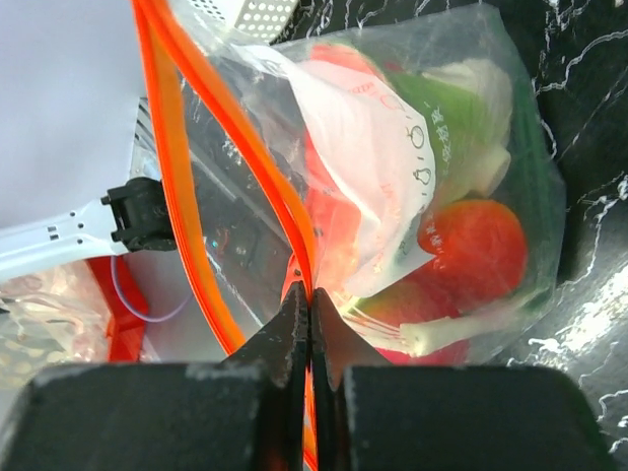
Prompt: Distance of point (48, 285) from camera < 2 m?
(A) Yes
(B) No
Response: A

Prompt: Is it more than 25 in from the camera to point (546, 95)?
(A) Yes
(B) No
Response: B

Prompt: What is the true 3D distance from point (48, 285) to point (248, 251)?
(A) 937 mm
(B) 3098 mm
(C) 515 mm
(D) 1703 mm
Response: C

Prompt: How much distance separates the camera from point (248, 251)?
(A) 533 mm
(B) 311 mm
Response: A

